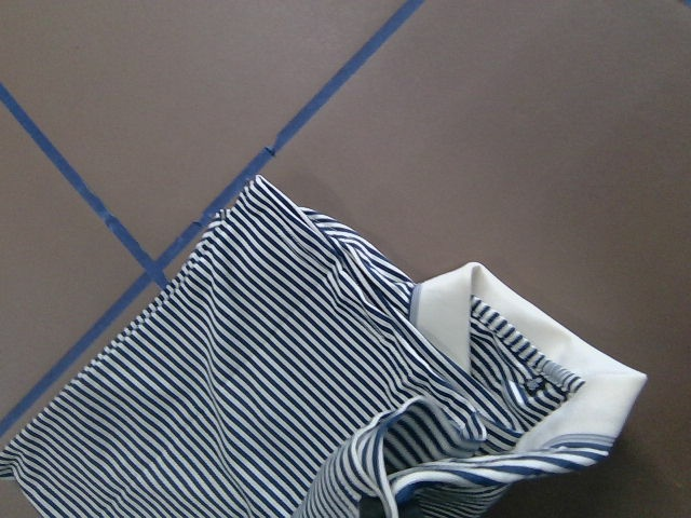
What's nearer the camera in this picture, the spot at pixel (452,466) or the spot at pixel (236,114)?
1. the spot at pixel (452,466) 2. the spot at pixel (236,114)
1.
If I'm looking through this camera, how far away is the spot at pixel (381,387)?
1. 54.2 centimetres 2. 32.7 centimetres
2.
Which one is more in the foreground, the spot at pixel (422,187) or the spot at pixel (4,164)?
1. the spot at pixel (422,187) 2. the spot at pixel (4,164)
1.
How far does the camera sit from the spot at pixel (212,75)?
1. 27.1 centimetres 2. 38.5 centimetres 3. 19.2 centimetres
2.
what depth is the spot at pixel (32,54) at
1. 41.9 centimetres 2. 63.6 centimetres
1.
